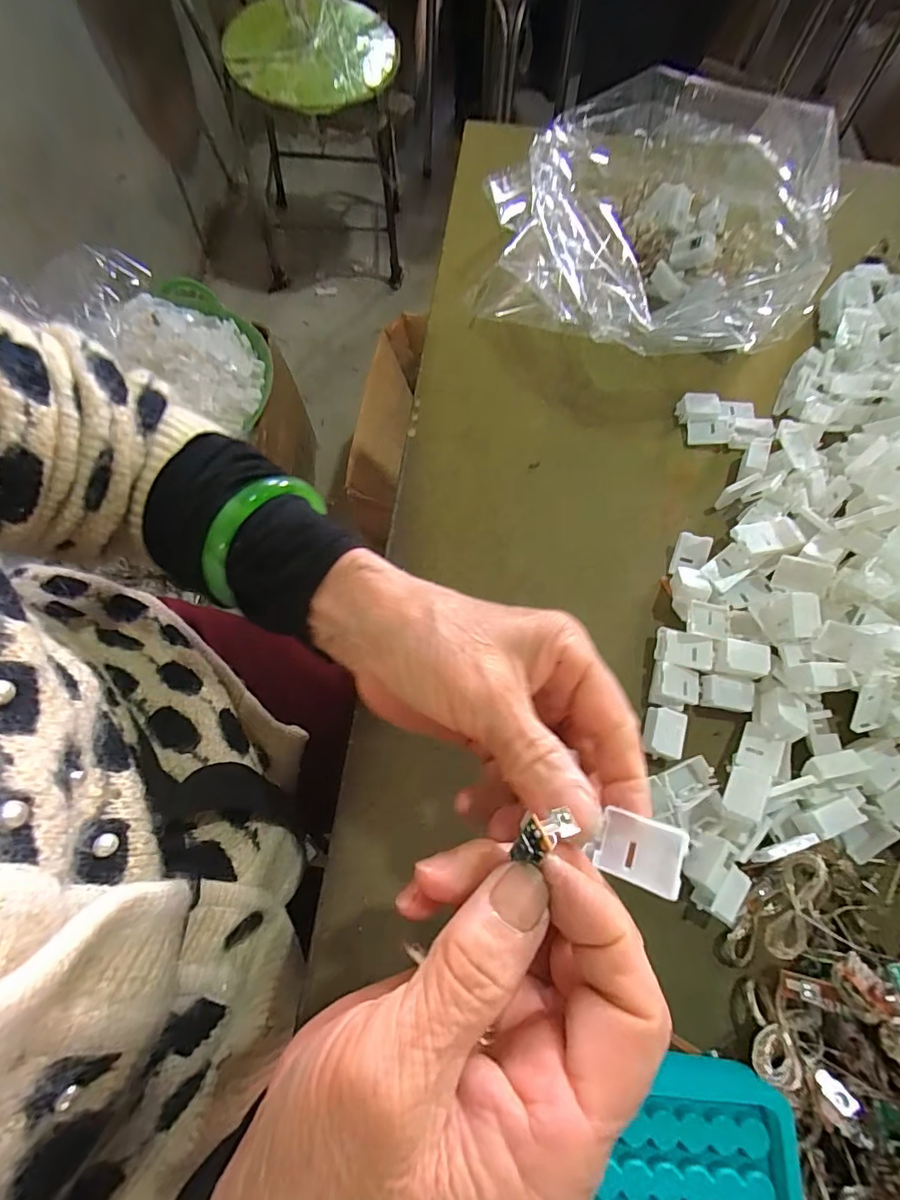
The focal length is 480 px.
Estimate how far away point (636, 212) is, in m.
0.29
